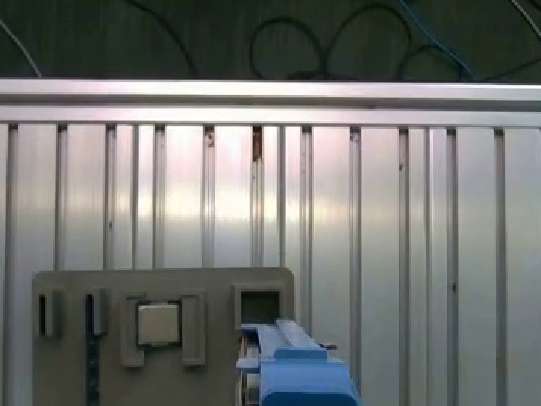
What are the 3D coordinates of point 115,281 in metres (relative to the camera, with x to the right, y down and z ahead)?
(-0.122, 0.062, 0.468)

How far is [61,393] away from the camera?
45.4 cm

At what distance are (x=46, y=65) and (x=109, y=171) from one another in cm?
98.3

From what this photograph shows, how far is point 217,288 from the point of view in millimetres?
472

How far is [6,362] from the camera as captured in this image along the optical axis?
1.525 ft

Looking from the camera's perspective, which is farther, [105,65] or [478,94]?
[105,65]

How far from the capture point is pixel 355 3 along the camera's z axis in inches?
55.64

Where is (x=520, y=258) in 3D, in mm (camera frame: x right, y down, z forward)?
(206, 46, 499)

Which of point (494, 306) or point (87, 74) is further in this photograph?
point (87, 74)

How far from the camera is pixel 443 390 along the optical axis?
48.0cm

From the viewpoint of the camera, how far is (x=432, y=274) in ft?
1.622

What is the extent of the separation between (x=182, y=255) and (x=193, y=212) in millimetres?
36

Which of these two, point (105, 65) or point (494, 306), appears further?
point (105, 65)

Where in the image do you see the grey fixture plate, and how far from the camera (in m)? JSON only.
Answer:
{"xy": [149, 393], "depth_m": 0.458}

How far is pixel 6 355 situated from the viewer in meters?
0.466

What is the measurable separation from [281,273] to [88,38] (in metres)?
1.075

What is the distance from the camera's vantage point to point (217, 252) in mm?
486

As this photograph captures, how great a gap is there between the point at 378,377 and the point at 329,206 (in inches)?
5.68
